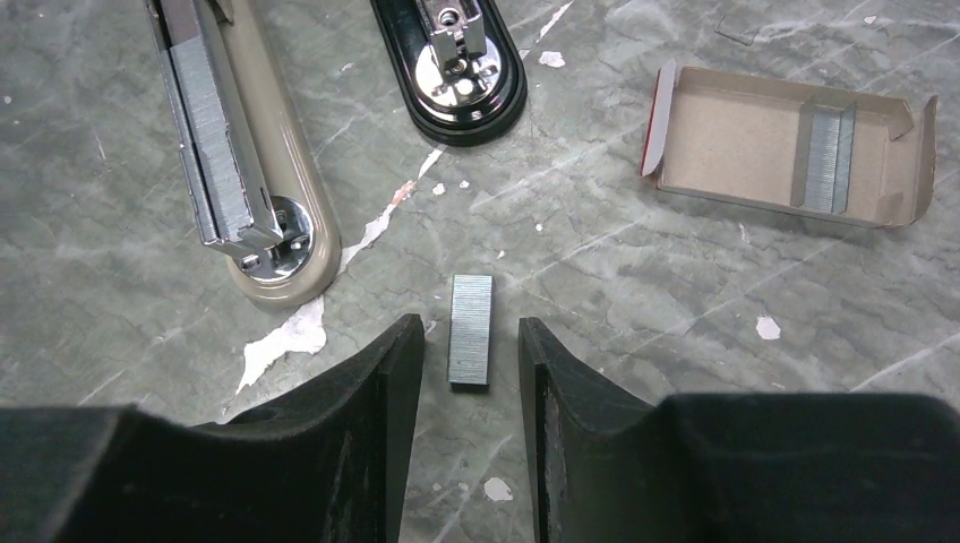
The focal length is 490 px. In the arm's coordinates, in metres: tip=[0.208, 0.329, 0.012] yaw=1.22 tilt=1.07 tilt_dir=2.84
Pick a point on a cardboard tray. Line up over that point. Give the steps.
Cardboard tray: at (725, 152)
Going straight down, the gripper lands at: (471, 331)
Error right in the image ≈ 0.082 m
Error up in the image ≈ 0.056 m
Image right, in the arm's axes = (cos(yaw), sin(yaw)) = (cos(1.22), sin(1.22)) = (0.344, 0.939)
Image up, in the arm's axes = (-sin(yaw), cos(yaw)) = (-0.939, 0.344)
Move = error right × image right + error up × image up = 0.082 × (0.344, 0.939) + 0.056 × (-0.939, 0.344) = (-0.024, 0.096) m
Target = tip + move = (0.208, 0.329) + (-0.024, 0.096) = (0.184, 0.425) m
Distance to move = √((-0.024)² + 0.096²) = 0.099 m
Lined up before the move (within 0.02 m)? 0.099 ≥ 0.02, so no
